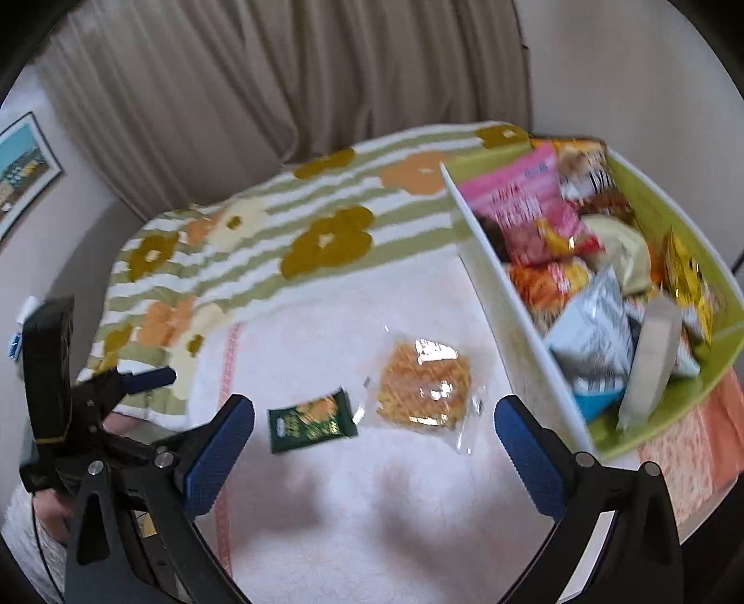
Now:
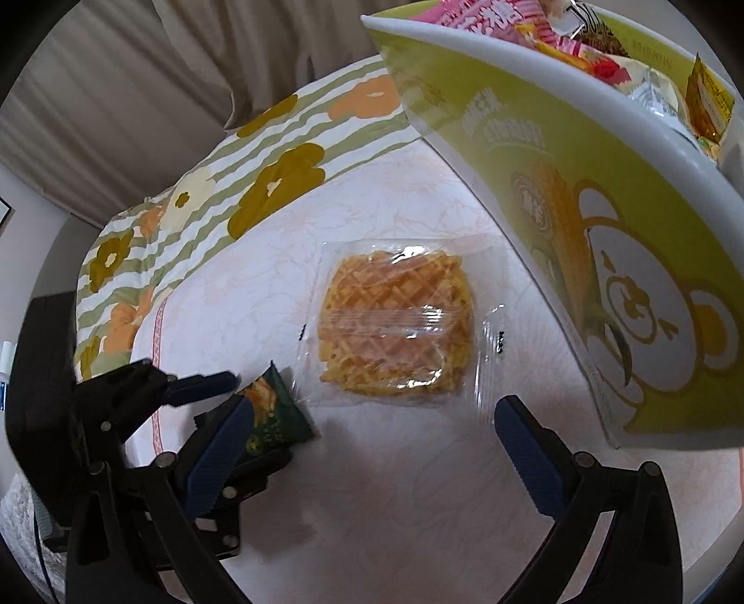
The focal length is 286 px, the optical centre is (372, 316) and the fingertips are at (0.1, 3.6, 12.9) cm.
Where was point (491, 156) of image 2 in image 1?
[496, 309]
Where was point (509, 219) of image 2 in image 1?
[500, 340]
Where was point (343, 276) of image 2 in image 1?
[401, 356]
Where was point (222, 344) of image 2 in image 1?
[298, 376]
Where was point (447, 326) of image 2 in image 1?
[454, 394]
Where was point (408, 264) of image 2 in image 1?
[439, 357]
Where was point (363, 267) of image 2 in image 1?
[413, 353]
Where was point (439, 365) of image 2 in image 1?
[445, 413]
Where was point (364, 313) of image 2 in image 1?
[410, 379]
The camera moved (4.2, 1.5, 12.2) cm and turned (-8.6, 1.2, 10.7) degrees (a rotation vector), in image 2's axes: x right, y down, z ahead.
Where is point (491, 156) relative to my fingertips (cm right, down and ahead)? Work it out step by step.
Match in image 1: (496, 309)
Lens distortion: too large to triangulate
Depth by eye: about 11.1 cm
Right of the camera: about 5.6 cm
Down from the camera: about -7.6 cm
From the fingertips = (right, down, depth) - fingertips = (5.6, -7.6, 11.1) - (0.1, 3.6, 12.9) = (5.5, -11.2, -1.8) cm
Between the fingers? no
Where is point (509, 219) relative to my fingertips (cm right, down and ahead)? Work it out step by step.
Match in image 1: (500, 340)
Lens distortion: too large to triangulate
Depth by eye: about 13.9 cm
Right of the camera: about 7.6 cm
Down from the camera: about -5.4 cm
From the fingertips = (right, down, depth) - fingertips = (7.6, -5.4, 13.9) - (0.1, 3.6, 12.9) = (7.5, -9.0, 1.0) cm
Between the fingers? no
